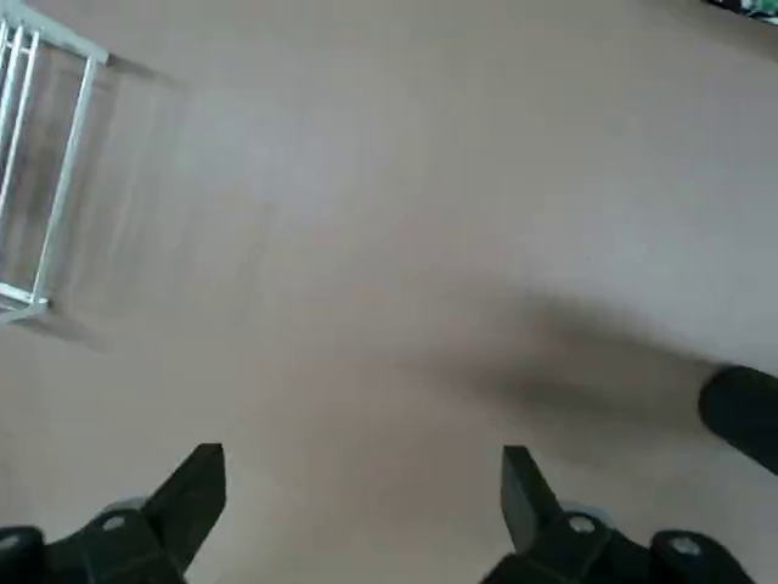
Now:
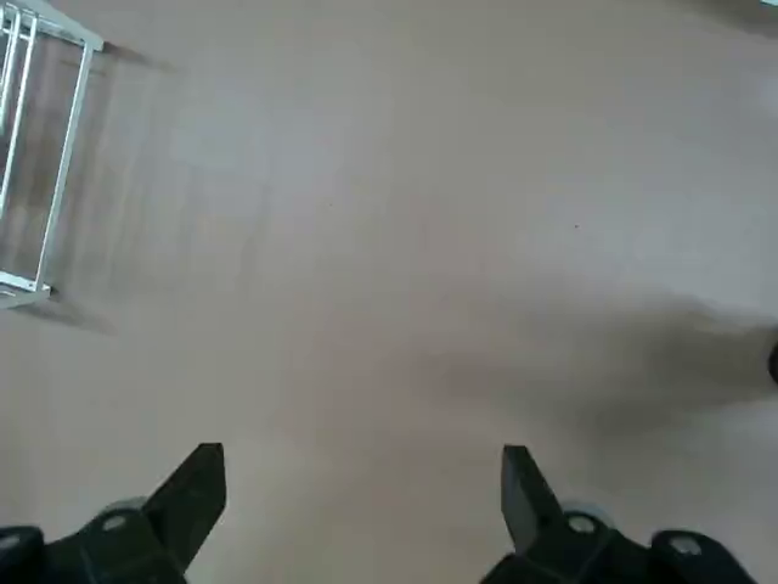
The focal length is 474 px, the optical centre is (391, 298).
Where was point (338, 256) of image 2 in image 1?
[340, 277]
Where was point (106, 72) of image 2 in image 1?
[110, 85]
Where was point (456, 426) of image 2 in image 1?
[456, 454]
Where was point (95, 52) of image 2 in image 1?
[99, 65]
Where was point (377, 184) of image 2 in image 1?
[382, 205]
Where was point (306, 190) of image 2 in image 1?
[310, 209]
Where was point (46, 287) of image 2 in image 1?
[44, 301]
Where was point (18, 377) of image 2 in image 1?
[14, 390]
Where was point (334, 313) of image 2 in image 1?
[335, 335]
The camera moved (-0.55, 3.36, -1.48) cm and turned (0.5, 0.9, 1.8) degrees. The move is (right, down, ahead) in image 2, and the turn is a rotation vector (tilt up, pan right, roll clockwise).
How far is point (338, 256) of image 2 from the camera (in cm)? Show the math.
In image 1: (340, 277)
Lens distortion: small
With the camera's turn undone = (340, 277) rotated by (-0.5, -0.9, -1.8) degrees = (332, 283)
Shift in y = 283 − 256 = 27 px
Pixels from centre = 283 − 298 = -15 px
Depth = (focal length × move down − pixels from centre × move ahead) ÷ shift = (474 × 3.36 − (-15) × (-1.48)) ÷ 27 = (1592.64 − 22.2) ÷ 27 = 1570.44 ÷ 27 = 58.2 cm
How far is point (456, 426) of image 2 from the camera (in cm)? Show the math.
In image 1: (456, 454)
Lens distortion: small
With the camera's turn undone = (456, 454) rotated by (-0.5, -0.9, -1.8) degrees = (454, 456)
Shift in y = 456 − 426 = 30 px
Pixels from centre = 456 − 298 = 158 px
Depth = (focal length × move down − pixels from centre × move ahead) ÷ shift = (474 × 3.36 − 158 × (-1.48)) ÷ 30 = (1592.64 − (-233.84)) ÷ 30 = 1826.48 ÷ 30 = 60.9 cm
